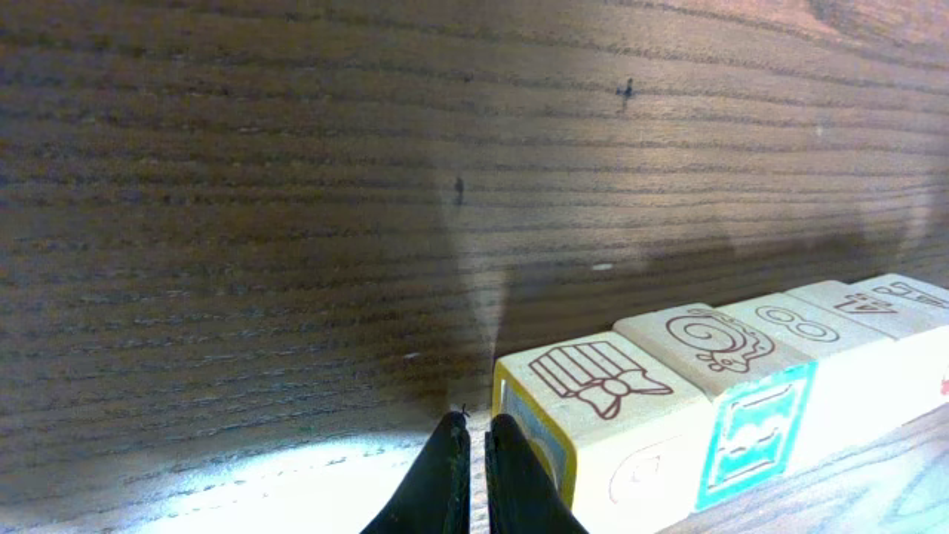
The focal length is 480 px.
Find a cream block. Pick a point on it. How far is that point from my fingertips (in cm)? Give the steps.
Where the fingertips would meet: pixel (473, 438), depth ≈ 9.5 cm
Cream block: pixel (752, 376), depth ≈ 9.4 cm
Forward = object depth - fingertip depth = 9.4 - 9.5 = -0.1 cm
Right of the fingertips ≈ 5.5 cm
Down from the fingertips ≈ -1.2 cm
Total distance = √(forward² + right² + down²) = √((-0.1)² + 5.5² + (-1.2)²) = 5.6 cm
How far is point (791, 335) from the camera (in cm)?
11.3
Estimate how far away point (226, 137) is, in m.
0.067
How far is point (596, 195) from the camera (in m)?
0.099
